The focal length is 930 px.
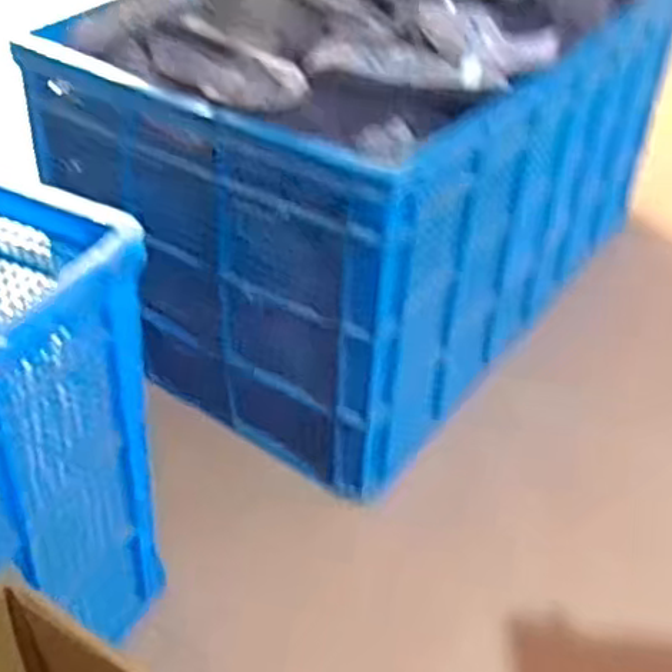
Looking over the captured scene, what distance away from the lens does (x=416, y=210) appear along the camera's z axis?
41.33 inches

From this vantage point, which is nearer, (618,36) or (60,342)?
(60,342)

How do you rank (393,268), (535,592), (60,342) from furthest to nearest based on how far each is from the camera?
(535,592)
(393,268)
(60,342)

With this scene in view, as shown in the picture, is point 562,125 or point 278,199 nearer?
point 278,199

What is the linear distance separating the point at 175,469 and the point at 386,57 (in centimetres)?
61.5

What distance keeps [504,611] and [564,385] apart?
447 millimetres

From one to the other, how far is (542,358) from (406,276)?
1.679ft

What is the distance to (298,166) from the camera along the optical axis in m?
1.05

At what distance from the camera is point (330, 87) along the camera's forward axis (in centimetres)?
110.5

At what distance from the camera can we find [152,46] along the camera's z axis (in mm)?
1175

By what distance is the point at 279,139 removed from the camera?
104.3 cm

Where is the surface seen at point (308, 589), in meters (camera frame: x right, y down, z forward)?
(-0.038, 0.328, 1.257)

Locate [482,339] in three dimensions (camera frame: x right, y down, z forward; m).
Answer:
(0.225, 0.002, 1.478)

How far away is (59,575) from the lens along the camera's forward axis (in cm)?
95.9

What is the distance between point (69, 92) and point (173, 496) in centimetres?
57.4

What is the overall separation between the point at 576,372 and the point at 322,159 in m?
0.68

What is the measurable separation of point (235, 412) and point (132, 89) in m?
0.49

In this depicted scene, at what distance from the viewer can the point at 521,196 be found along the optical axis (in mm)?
1357

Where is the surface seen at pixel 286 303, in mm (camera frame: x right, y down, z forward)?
(-63, -43, 1192)

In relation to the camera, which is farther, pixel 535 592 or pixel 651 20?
pixel 651 20

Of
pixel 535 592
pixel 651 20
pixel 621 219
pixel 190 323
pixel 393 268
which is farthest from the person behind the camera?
pixel 621 219

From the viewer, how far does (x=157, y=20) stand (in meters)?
1.17

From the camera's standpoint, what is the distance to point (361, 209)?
1.03 meters
